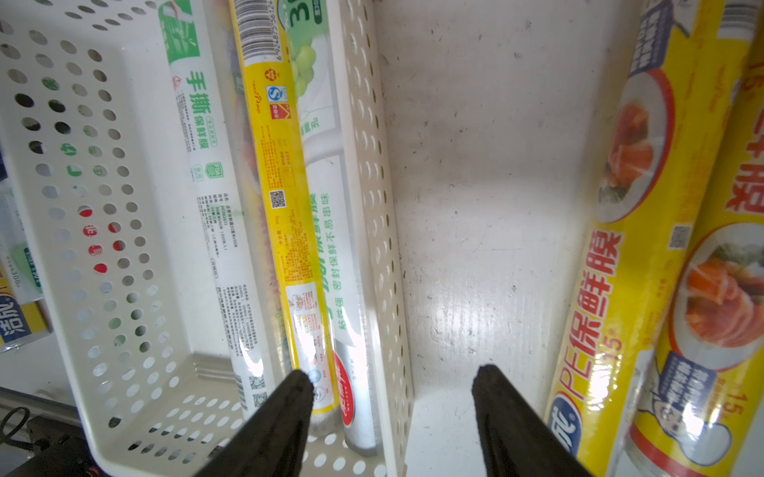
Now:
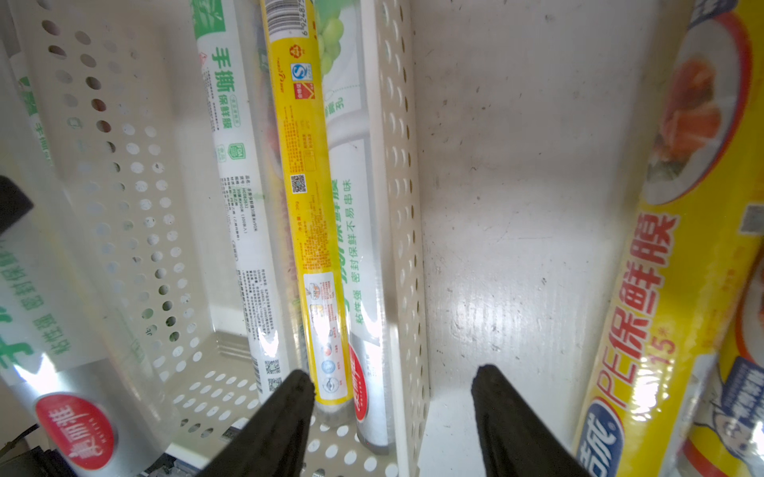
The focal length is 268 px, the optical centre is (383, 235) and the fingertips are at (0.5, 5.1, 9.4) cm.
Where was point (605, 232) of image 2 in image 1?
[565, 245]
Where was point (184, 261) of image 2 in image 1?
[158, 283]
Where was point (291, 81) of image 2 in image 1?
[267, 102]
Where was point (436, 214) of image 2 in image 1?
[417, 227]
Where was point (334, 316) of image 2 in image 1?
[317, 325]
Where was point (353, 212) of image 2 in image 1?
[332, 223]
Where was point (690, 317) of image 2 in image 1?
[633, 319]
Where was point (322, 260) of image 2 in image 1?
[304, 271]
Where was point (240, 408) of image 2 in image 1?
[223, 429]
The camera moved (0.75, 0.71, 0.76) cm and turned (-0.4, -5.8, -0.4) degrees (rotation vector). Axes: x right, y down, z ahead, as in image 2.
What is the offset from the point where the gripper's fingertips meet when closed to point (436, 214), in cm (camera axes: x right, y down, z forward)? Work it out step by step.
Same point in image 1: (417, 227)
Lens distortion: small, but non-square pixels can throw off triangulation
Depth ≈ 18.1 cm
Right of the camera = (x − centre x) × depth / focal length = (436 − 383) × 18.1 / 268 = 3.6 cm
Down from the camera = (y − centre y) × depth / focal length = (214 − 235) × 18.1 / 268 = -1.4 cm
From the fingertips = (right, down, depth) − fingertips = (3.6, -1.4, 18.1) − (0.5, 5.1, 9.4) = (3.1, -6.5, 8.7) cm
Between the fingers? no
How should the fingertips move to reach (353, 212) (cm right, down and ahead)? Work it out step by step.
Same point in image 1: (332, 223)
Lens distortion: small
With the camera's turn undone = (332, 223) rotated by (0.4, 5.8, 0.4) degrees = (360, 221)
Disparity in y = 221 − 212 = 9 px, too small to triangulate
Depth ≈ 15.0 cm
Right of the camera = (x − centre x) × depth / focal length = (353 − 383) × 15.0 / 268 = -1.7 cm
Down from the camera = (y − centre y) × depth / focal length = (212 − 235) × 15.0 / 268 = -1.3 cm
From the fingertips = (right, down, depth) − fingertips = (-1.7, -1.3, 15.0) − (0.5, 5.1, 9.4) = (-2.2, -6.4, 5.6) cm
Between the fingers? no
